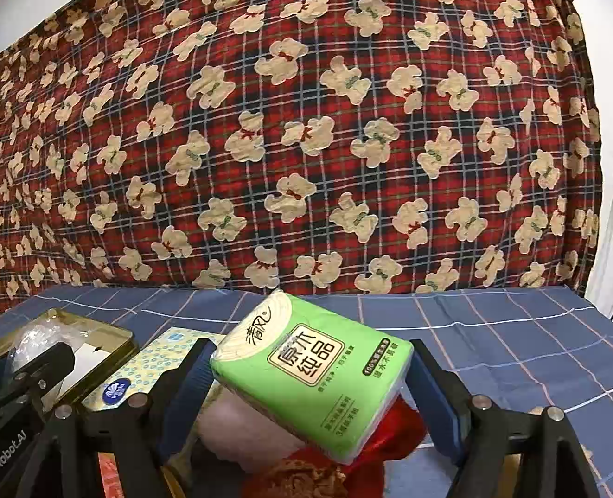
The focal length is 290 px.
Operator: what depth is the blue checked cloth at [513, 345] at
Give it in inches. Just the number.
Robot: 10.3
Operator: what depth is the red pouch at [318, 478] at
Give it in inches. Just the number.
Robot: 3.7
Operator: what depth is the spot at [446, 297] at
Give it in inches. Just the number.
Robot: 15.9
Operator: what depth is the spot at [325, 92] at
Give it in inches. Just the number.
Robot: 14.2
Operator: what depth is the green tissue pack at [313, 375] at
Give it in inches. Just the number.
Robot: 3.5
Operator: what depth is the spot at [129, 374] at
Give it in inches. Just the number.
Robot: 6.7
